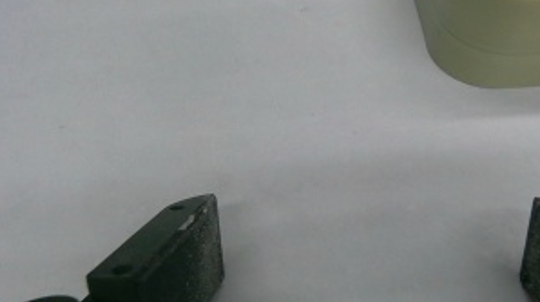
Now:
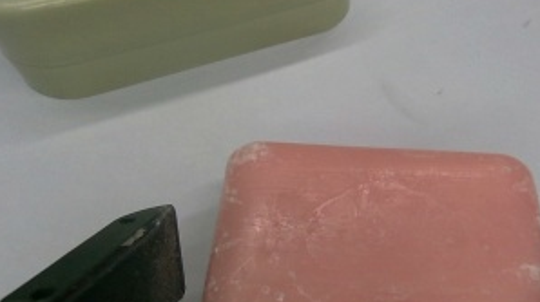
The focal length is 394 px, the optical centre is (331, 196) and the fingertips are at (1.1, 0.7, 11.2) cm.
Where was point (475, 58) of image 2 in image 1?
out of view
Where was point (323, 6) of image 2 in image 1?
out of view
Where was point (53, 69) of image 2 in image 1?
[497, 56]
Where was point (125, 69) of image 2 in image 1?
out of view
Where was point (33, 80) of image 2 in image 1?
[451, 62]
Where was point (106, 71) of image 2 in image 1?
[536, 68]
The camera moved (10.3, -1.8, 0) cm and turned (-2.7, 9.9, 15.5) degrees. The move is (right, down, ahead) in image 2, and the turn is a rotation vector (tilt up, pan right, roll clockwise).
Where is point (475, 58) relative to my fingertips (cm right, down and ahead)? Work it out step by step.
In image 1: out of view, so can't triangulate
Depth by eye ≈ 14.9 cm
Right of the camera = (x - centre x) * depth / focal length = (475 - 331) * 14.9 / 394 = 5.4 cm
Down from the camera = (y - centre y) * depth / focal length = (58 - 196) * 14.9 / 394 = -5.2 cm
From the fingertips = (right, down, depth) - fingertips = (5.4, -5.2, 14.9) - (1.1, 0.7, 11.2) = (4.3, -5.9, 3.7) cm
Would the fingertips close on that exact spot? no
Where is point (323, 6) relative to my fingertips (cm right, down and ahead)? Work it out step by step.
In image 1: out of view, so can't triangulate
Depth by eye ≈ 14.2 cm
Right of the camera = (x - centre x) * depth / focal length = (323 - 331) * 14.2 / 394 = -0.3 cm
Down from the camera = (y - centre y) * depth / focal length = (6 - 196) * 14.2 / 394 = -6.8 cm
From the fingertips = (right, down, depth) - fingertips = (-0.3, -6.8, 14.2) - (1.1, 0.7, 11.2) = (-1.4, -7.5, 3.0) cm
Would the fingertips close on that exact spot? no
